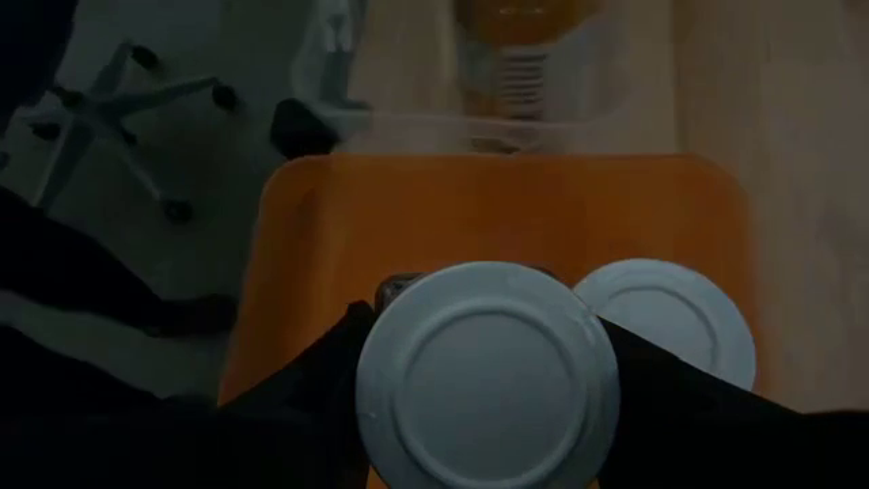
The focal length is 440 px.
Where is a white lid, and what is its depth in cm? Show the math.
Location: (486, 375)
Edge pixels: (357, 376), (616, 374)
Span in the image = √((616 - 357)² + (376 - 374)²) = 259 px
True span ≈ 4.5 cm
Depth = focal length · true span / span in the image = 440 · 4.5 / 259 = 7.6 cm
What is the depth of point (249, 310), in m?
0.180
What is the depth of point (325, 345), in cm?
8.1
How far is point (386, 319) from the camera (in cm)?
7.8
